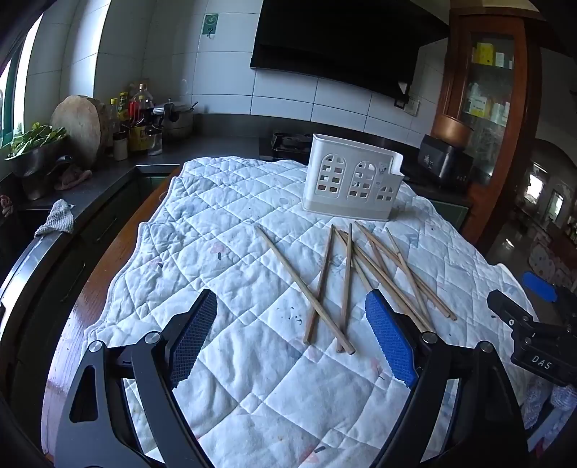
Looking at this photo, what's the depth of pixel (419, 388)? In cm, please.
4.5 centimeters
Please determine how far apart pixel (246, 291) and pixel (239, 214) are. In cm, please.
17.4 centimeters
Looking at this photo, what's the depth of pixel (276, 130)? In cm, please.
108.5 centimeters
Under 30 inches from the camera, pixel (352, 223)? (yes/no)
yes
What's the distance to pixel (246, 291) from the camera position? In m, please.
0.246 meters
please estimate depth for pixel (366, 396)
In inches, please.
6.1 inches
